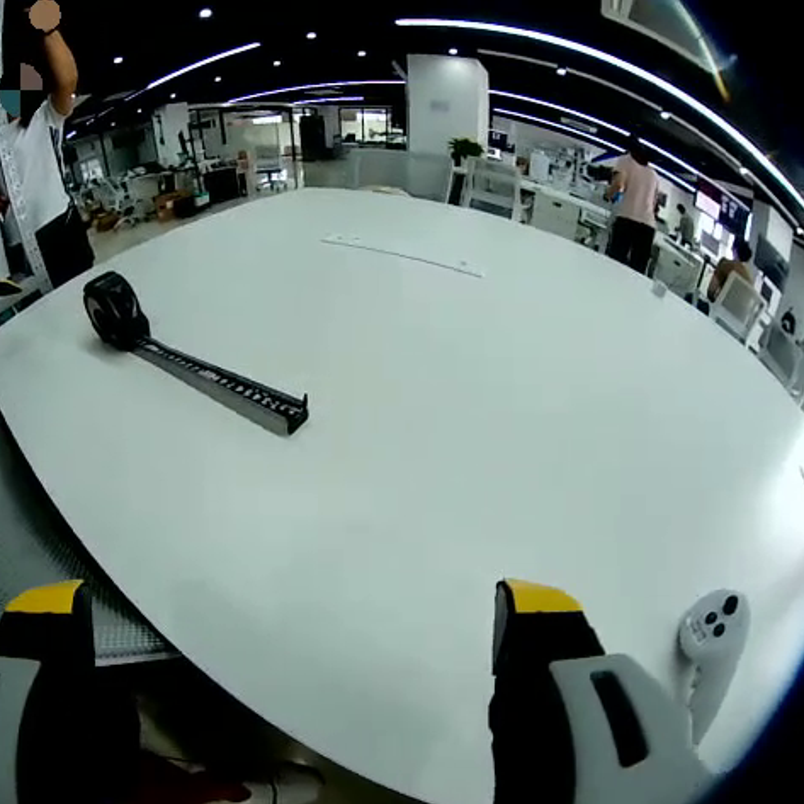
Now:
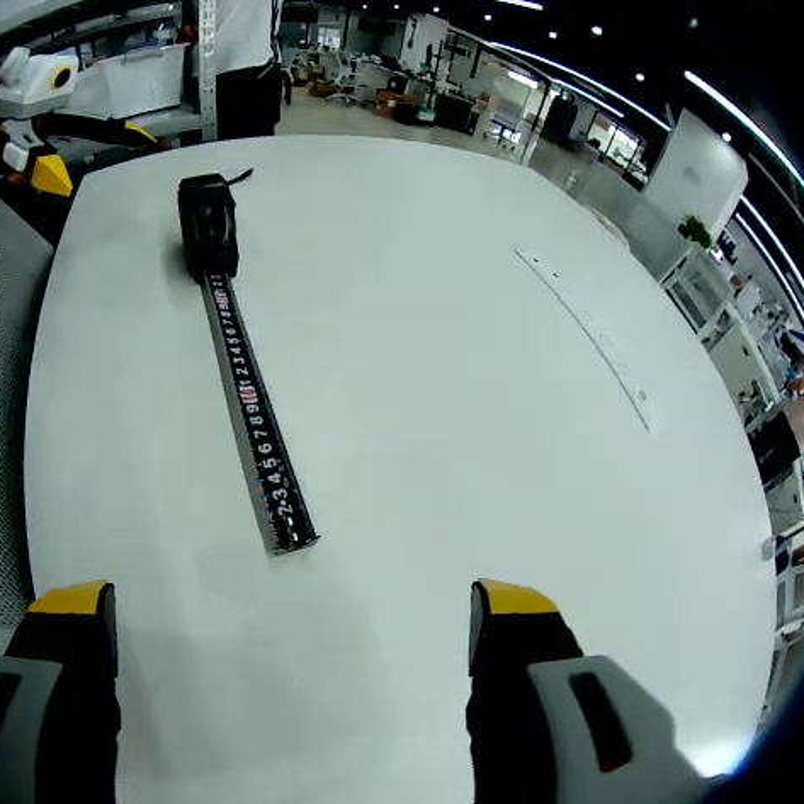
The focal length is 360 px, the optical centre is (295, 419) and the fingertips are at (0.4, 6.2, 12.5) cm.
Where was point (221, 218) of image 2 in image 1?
[128, 294]
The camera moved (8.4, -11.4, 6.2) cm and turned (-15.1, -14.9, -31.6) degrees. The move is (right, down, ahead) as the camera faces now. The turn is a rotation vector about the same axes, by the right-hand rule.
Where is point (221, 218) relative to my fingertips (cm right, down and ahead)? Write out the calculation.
Same point in image 1: (128, 294)
Lens distortion: significant, but it mostly cancels in the depth
Without the rotation = (128, 294) rotated by (15.1, 14.9, 31.6) degrees = (334, 135)
Disparity in x = 334 − 221 = 113 px
Pixels from centre = 334 − 295 = 39 px
Depth = (focal length × move right − pixels from centre × move ahead) ÷ disparity = (360 × 8.4 − 39 × 6.2) ÷ 113 = (3024 − 241.8) ÷ 113 = 2782.2 ÷ 113 = 24.6 cm
Right of the camera ≈ -5.8 cm
Down from the camera ≈ -15.7 cm
From the fingertips = (right, down, depth) − fingertips = (-5.8, -15.7, 24.6) − (0.4, 6.2, 12.5) = (-6.2, -21.9, 12.1) cm
Would closing now pinch that exact spot? no
